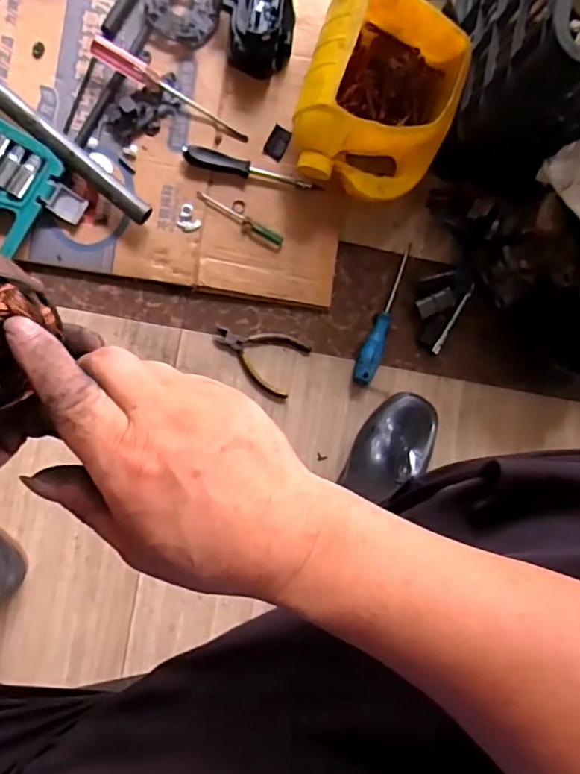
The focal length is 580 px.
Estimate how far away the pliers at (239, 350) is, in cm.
72.2
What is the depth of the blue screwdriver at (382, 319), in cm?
73.6
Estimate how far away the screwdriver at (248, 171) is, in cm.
69.8
